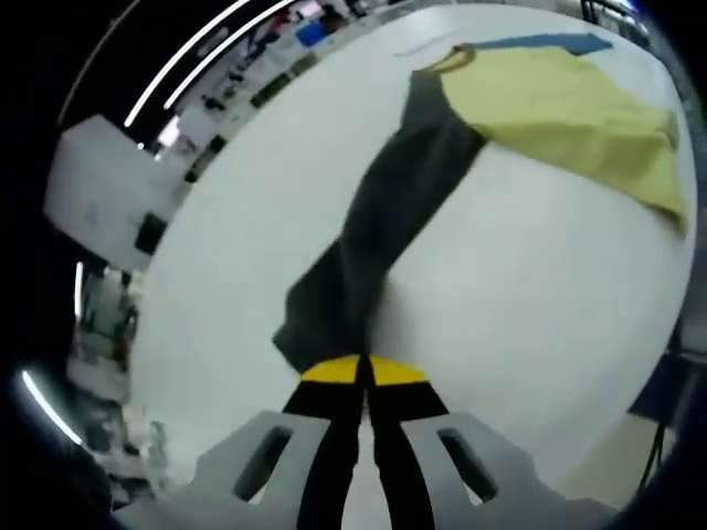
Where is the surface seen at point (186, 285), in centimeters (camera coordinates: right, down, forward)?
(-36.7, 5.5, 38.6)

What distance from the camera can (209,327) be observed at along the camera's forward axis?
275mm

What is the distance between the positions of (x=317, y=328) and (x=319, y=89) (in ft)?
1.878

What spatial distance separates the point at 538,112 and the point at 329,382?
277 mm

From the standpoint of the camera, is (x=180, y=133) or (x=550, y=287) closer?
(x=550, y=287)

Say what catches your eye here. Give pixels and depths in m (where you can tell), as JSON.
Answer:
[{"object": "yellow garment", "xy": [574, 116]}, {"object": "white table", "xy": [530, 320], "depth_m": 0.112}]

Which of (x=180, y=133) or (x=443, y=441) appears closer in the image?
(x=443, y=441)

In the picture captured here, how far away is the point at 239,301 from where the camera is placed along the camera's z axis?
25.7cm

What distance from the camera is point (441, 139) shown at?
0.648ft

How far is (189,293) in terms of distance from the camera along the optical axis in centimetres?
35.9

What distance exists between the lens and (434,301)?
149 mm

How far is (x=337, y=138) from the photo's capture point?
0.299 metres

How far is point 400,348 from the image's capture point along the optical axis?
14.7cm

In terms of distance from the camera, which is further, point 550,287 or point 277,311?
point 277,311

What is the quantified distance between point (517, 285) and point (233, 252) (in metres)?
0.347

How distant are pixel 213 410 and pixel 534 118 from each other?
1.584 feet

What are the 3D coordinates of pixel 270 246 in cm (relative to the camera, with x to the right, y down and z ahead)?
(-11.0, -1.5, 26.6)

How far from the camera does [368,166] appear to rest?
0.237 metres
